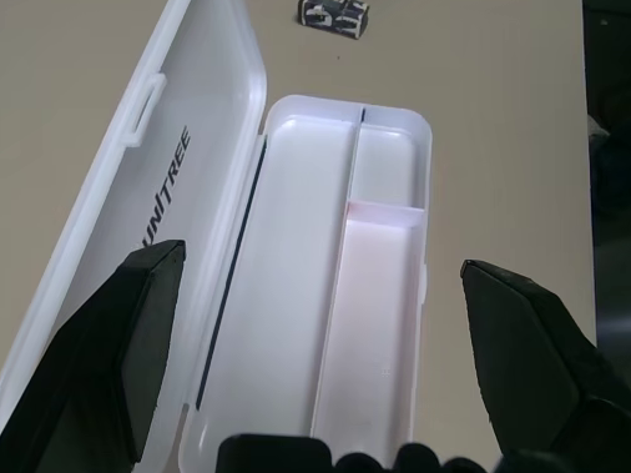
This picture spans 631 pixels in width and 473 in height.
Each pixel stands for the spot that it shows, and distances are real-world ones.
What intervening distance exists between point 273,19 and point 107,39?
109mm

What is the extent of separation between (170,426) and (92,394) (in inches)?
4.79

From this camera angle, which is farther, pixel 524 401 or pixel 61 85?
pixel 61 85

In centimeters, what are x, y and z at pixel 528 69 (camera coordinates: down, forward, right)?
(-9.9, 30.1, 12.6)

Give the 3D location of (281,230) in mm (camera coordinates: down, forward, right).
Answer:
(-3, 240, -17)

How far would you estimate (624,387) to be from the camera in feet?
0.26

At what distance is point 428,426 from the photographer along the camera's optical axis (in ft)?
0.65

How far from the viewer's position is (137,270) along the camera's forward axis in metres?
0.10

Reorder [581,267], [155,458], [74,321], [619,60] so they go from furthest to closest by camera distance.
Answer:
[619,60] → [581,267] → [155,458] → [74,321]

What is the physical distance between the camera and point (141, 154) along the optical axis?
0.16m

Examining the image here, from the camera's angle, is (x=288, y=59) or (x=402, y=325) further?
(x=288, y=59)

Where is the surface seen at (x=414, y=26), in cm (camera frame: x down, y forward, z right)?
(-13.4, 32.2, 6.3)

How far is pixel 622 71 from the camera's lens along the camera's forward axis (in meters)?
1.41

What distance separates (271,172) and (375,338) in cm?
10.1

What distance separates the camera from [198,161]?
21.0cm

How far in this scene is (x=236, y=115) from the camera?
0.807ft

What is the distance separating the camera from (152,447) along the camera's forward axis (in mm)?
176

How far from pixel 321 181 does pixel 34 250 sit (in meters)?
0.15

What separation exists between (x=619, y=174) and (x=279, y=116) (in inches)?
44.84

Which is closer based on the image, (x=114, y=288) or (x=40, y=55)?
(x=114, y=288)

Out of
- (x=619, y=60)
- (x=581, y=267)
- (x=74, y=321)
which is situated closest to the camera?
(x=74, y=321)

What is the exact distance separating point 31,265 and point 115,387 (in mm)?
187

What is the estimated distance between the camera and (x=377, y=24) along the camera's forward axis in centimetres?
32.4
